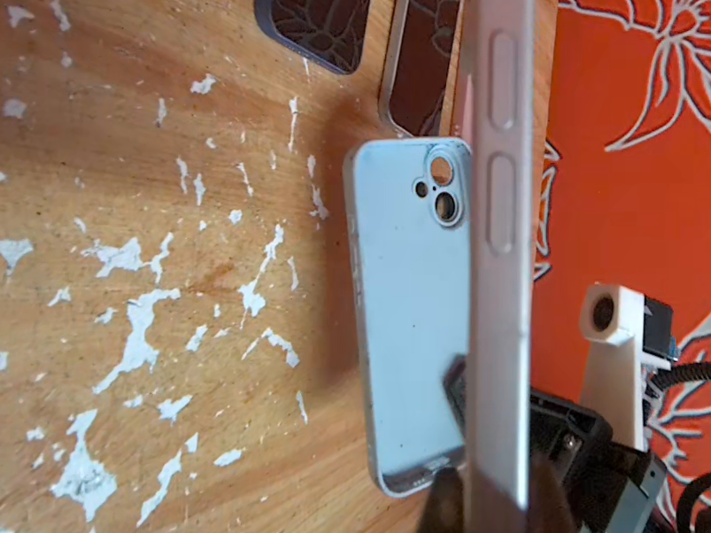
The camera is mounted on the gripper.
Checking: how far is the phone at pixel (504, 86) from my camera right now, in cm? I'd estimate 7.0 cm.
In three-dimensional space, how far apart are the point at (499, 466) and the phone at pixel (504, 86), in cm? About 4.6 cm, straight-line.
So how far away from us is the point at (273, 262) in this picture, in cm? The depth is 27.4 cm.
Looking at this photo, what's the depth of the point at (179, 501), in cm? Somewhere near 25.0 cm.
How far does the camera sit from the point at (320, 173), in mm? About 295 mm from the camera.
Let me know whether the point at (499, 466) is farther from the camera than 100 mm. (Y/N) N
